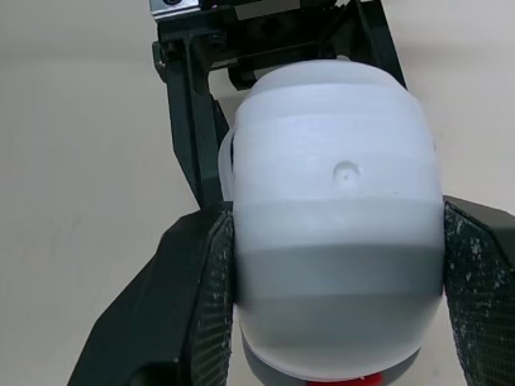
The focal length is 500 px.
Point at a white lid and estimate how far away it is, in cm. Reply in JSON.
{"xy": [330, 165], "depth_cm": 8.8}
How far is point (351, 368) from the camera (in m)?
0.090
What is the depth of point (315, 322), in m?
0.085
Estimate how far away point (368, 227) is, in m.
0.085
